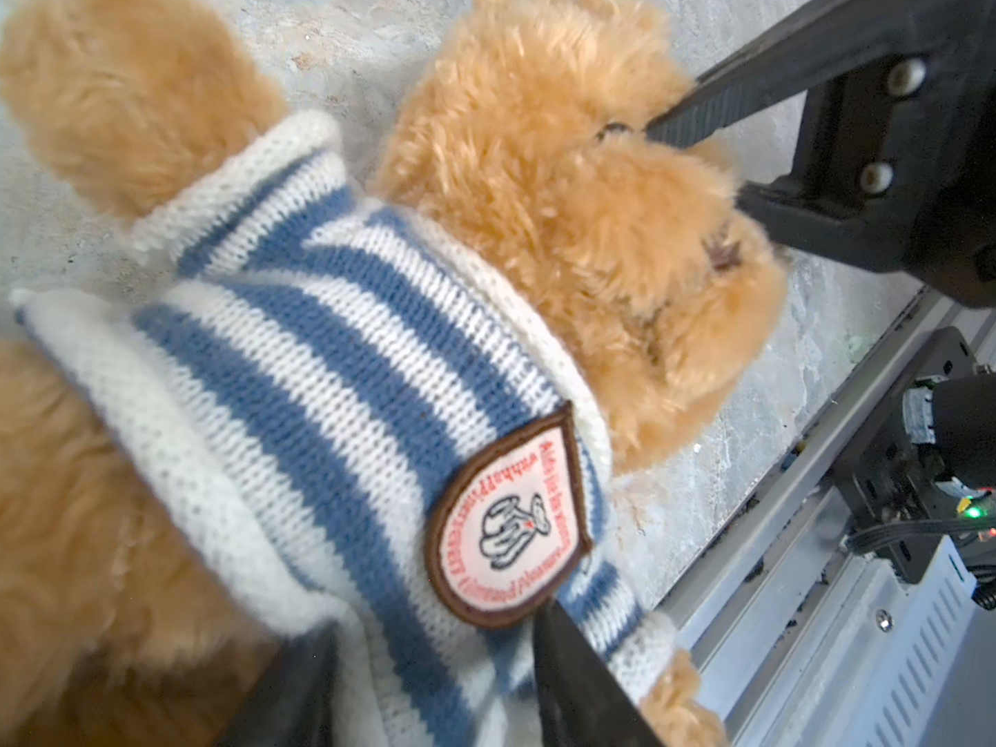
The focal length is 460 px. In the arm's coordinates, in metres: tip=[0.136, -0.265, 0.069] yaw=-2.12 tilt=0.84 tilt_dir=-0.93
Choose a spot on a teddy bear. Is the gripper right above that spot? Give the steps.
Teddy bear: pixel (85, 507)
Where the gripper would land: (428, 627)
Error right in the picture: about -0.061 m
Error up in the picture: about 0.023 m
Picture right, in the arm's axes = (cos(yaw), sin(yaw)) = (cos(-2.12), sin(-2.12)) = (-0.522, -0.853)
Picture up, in the arm's axes = (-sin(yaw), cos(yaw)) = (0.853, -0.522)
Move = error right * picture right + error up * picture up = -0.061 * (-0.522, -0.853) + 0.023 * (0.853, -0.522) = (0.051, 0.040) m
Target = tip + move = (0.136, -0.265) + (0.051, 0.040) = (0.187, -0.225) m
Distance to move = sqrt(0.051^2 + 0.040^2) = 0.065 m
Lined up (within 0.02 m)? 0.065 >= 0.02, so no
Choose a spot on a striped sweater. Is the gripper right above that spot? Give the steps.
Striped sweater: pixel (339, 354)
Where the gripper would land: (428, 627)
Error right in the picture: about -0.026 m
Error up in the picture: about 0.045 m
Picture right, in the arm's axes = (cos(yaw), sin(yaw)) = (cos(-2.12), sin(-2.12)) = (-0.522, -0.853)
Picture up, in the arm's axes = (-sin(yaw), cos(yaw)) = (0.853, -0.522)
Move = error right * picture right + error up * picture up = -0.026 * (-0.522, -0.853) + 0.045 * (0.853, -0.522) = (0.052, -0.001) m
Target = tip + move = (0.136, -0.265) + (0.052, -0.001) = (0.188, -0.266) m
Distance to move = sqrt(0.052^2 + (-0.001)^2) = 0.052 m
Lined up (within 0.02 m)? 0.052 >= 0.02, so no
